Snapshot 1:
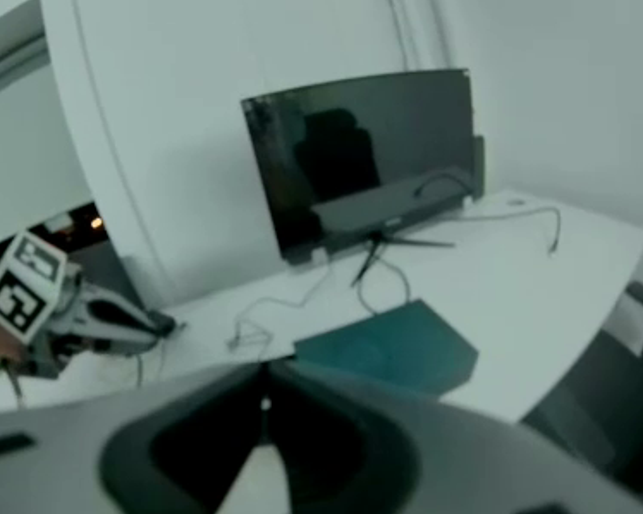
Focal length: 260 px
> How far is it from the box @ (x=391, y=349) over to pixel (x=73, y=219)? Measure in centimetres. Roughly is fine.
Approx. 103 cm
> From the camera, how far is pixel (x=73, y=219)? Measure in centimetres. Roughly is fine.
Approx. 64 cm
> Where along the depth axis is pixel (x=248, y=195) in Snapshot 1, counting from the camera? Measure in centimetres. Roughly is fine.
Approx. 73 cm
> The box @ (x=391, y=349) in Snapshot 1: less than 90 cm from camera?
Yep
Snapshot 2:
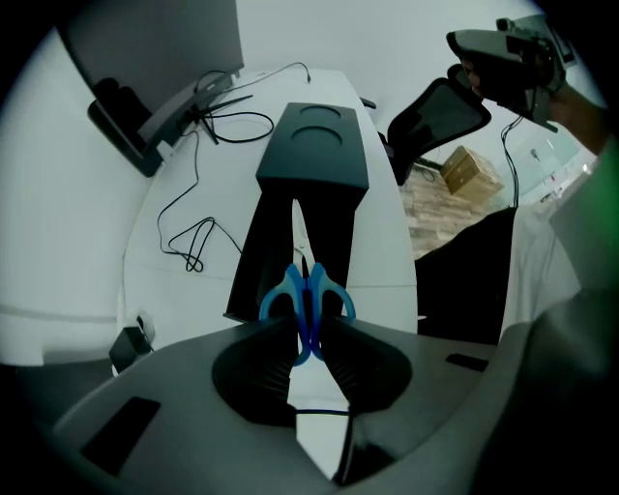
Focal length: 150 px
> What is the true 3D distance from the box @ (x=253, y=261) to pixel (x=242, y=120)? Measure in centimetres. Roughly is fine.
Approx. 43 cm
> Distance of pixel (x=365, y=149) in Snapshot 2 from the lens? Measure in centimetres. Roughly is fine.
Approx. 30 cm
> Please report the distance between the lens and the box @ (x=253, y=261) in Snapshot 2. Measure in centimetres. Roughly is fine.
Approx. 19 cm
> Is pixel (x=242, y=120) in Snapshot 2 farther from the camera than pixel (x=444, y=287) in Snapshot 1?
Nope
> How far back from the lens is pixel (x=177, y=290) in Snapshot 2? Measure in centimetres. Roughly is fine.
Approx. 19 cm
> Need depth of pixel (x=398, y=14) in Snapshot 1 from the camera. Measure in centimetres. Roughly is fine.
Approx. 69 cm
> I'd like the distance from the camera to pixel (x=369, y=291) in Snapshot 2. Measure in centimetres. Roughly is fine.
Approx. 20 cm
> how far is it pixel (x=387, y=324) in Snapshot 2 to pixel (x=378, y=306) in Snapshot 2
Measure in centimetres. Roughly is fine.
Approx. 3 cm
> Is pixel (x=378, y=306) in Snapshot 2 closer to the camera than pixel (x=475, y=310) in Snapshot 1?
Yep
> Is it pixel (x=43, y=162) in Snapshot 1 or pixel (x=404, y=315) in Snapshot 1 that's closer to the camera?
Pixel (x=404, y=315) in Snapshot 1
